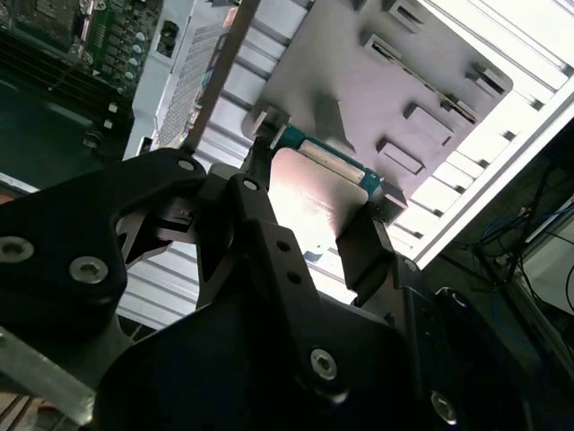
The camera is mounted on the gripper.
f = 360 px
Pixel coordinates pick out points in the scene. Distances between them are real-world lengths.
Query: Tell me how far it is between point (497, 136) and point (26, 72).
Result: 51.9 cm.
Query: Tell me how far it is between point (236, 385) and point (545, 138).
Result: 46.9 cm.
Query: Tell me how far it is between point (44, 208) and point (555, 109).
Result: 47.6 cm.
Query: Distance from camera to point (555, 109) minus distance to point (44, 208): what is it?
Result: 31.4 cm.
Query: please estimate depth for point (26, 72)
Result: 37.1 cm.
Query: I need to know: is point (301, 108) nearer the camera than point (236, 385) is?
Result: No.
Query: Where along the depth axis is point (545, 138), counting from the camera?
Result: 39.9 cm.
